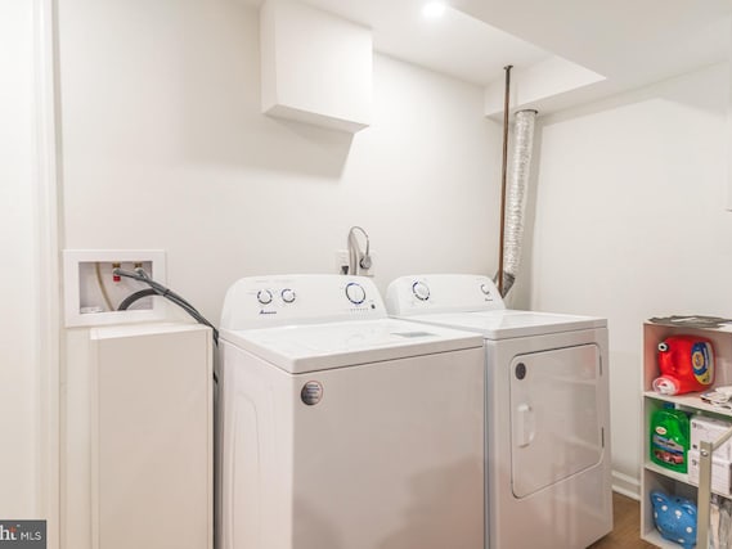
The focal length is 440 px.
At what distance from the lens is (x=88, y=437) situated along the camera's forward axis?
1477 millimetres

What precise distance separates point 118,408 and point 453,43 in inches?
82.4

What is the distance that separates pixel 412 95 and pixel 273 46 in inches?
34.0

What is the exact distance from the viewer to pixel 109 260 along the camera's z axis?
1.51 metres

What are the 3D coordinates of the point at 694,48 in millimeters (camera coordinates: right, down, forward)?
(1347, -929, 1785)

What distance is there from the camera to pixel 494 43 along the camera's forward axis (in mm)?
2136

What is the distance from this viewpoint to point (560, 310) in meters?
2.58

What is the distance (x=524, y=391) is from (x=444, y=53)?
1.71 meters

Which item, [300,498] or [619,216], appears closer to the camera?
[300,498]

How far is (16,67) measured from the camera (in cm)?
140

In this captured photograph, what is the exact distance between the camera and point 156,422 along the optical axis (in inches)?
54.2

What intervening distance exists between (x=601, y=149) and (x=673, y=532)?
185 cm

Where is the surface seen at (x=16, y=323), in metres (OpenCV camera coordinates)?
(-1.12, 0.16, 1.41)

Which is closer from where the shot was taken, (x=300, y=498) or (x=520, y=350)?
(x=300, y=498)

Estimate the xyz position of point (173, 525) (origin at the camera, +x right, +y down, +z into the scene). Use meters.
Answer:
(-0.62, 0.80, 1.40)

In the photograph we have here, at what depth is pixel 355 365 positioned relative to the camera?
1.14 metres

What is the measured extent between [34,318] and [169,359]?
47 cm

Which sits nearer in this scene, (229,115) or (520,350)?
(520,350)

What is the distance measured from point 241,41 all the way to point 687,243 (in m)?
2.19

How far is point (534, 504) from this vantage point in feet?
4.83

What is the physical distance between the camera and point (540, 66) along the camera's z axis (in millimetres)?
2371

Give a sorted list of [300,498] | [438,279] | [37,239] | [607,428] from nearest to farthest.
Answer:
[300,498] → [37,239] → [607,428] → [438,279]

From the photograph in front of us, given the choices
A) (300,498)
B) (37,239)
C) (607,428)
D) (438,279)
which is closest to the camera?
(300,498)
